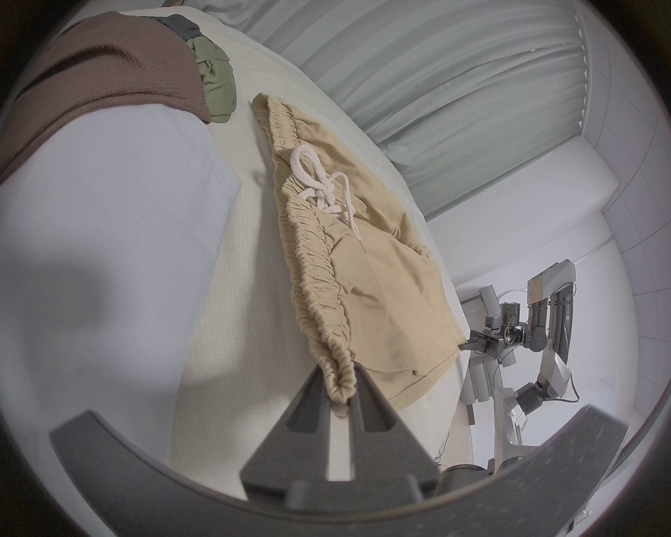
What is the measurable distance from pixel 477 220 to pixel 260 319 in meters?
2.364

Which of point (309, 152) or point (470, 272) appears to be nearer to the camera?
point (309, 152)

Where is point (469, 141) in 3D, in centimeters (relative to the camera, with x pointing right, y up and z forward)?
(113.8, 108.5, 111.3)

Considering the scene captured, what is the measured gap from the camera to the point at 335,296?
0.108 metres

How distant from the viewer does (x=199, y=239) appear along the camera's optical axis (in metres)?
0.071

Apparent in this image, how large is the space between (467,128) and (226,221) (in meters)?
1.802

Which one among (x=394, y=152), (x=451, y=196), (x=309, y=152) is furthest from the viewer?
(x=451, y=196)

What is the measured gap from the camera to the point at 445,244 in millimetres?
1927

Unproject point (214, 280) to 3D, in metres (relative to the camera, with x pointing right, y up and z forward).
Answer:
(-0.064, -0.006, 0.084)

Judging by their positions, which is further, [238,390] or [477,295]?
[477,295]

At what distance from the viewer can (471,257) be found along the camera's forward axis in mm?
1746

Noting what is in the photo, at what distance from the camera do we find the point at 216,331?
75 millimetres

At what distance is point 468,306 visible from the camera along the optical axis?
203.4 cm

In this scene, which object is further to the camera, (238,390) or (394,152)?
(394,152)

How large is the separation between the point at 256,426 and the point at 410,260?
28.1 cm

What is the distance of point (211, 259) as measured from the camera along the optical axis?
8.0 centimetres

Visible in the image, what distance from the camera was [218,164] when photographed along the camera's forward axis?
0.091 metres

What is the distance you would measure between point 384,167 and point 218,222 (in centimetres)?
87.6

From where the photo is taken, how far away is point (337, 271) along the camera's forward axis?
4.70 inches

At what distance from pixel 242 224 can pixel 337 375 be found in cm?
10.6

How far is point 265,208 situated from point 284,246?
44mm

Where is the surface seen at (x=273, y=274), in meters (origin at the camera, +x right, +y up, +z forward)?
(-0.040, -0.004, 0.114)

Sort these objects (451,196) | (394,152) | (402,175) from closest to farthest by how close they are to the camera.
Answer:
(394,152), (402,175), (451,196)
